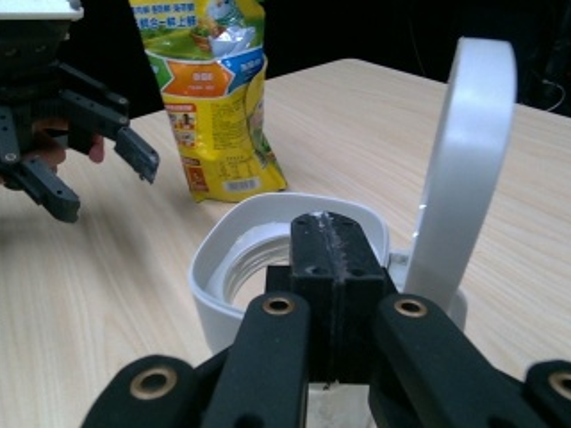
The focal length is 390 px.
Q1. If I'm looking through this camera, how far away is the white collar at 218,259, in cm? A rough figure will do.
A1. Roughly 17 cm

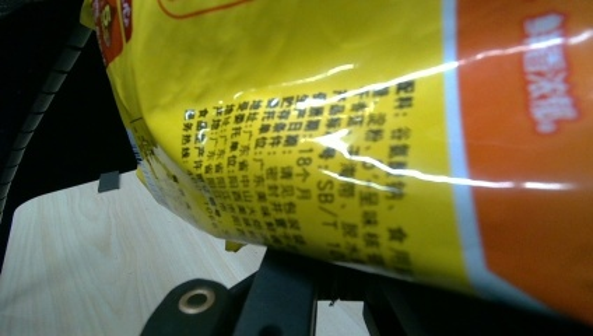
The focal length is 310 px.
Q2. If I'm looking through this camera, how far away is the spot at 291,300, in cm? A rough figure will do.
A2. Roughly 6 cm

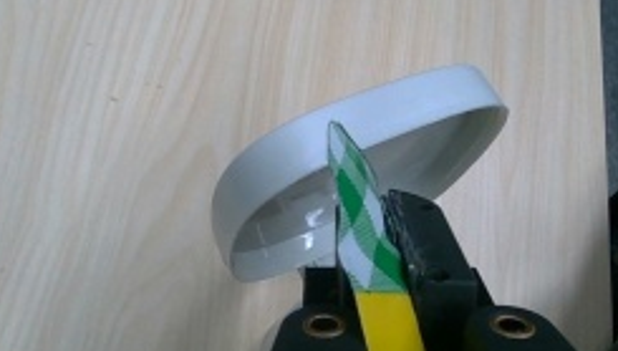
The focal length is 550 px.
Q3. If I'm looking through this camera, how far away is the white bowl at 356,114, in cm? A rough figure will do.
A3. Roughly 11 cm

